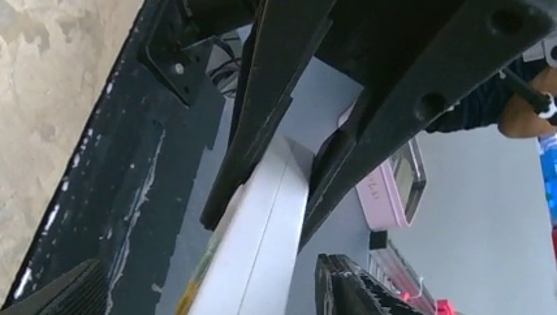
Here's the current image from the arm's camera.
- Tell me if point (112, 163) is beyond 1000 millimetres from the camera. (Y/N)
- N
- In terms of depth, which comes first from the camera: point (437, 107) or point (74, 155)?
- point (437, 107)
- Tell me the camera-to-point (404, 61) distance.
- 155 millimetres
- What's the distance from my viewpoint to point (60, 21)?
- 384 millimetres
